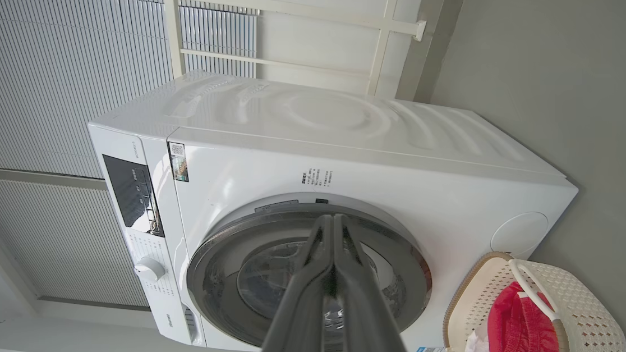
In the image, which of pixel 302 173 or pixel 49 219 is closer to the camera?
pixel 302 173

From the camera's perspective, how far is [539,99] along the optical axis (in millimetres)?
588

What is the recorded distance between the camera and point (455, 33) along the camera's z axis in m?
1.009

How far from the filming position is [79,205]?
5.564 ft

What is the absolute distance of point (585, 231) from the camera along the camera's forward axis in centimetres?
43.8

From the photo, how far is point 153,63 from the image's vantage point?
1341 millimetres

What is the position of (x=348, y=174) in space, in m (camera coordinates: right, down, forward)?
(0.053, -0.003, 0.430)

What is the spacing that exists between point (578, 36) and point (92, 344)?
9.430 feet

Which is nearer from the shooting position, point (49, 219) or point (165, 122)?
point (165, 122)

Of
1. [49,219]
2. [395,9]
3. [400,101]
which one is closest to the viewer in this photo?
[400,101]

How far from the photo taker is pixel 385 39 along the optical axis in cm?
117.5

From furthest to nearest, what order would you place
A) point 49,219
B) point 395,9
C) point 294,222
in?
point 49,219, point 395,9, point 294,222

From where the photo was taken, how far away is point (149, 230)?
1.611ft

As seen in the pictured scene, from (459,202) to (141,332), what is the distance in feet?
7.900

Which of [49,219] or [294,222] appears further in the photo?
[49,219]

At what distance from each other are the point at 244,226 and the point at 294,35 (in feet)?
3.534

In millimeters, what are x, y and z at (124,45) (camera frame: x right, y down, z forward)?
(-856, -590, 1310)

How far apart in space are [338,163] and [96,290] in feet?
8.377

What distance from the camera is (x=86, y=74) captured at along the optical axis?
1373 mm

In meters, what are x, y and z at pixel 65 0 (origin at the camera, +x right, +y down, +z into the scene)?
(-1.063, -0.754, 1.222)

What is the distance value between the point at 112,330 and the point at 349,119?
2.427m

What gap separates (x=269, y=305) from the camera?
0.611m

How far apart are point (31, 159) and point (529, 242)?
2.317 m
